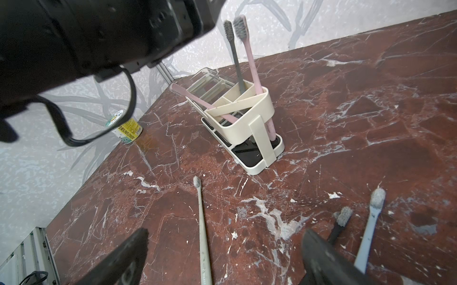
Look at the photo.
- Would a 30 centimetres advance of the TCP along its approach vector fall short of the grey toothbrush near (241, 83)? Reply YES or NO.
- NO.
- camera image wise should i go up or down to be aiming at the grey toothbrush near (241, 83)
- In the picture, up.
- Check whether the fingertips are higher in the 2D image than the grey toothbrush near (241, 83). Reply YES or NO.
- NO.
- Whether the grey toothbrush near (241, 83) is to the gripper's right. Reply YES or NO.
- YES.
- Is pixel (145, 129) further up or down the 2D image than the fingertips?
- Pixel (145, 129) is further up in the 2D image.
